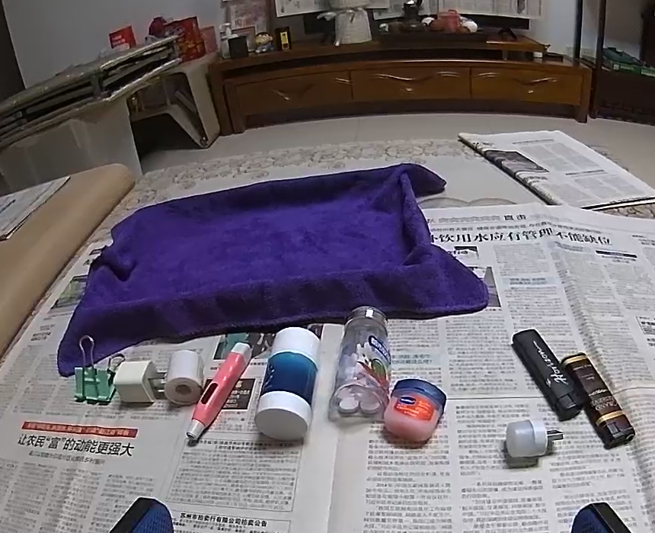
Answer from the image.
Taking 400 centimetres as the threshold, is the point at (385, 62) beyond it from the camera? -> no
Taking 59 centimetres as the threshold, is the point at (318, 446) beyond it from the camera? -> no
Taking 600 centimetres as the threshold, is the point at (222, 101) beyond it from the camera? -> no
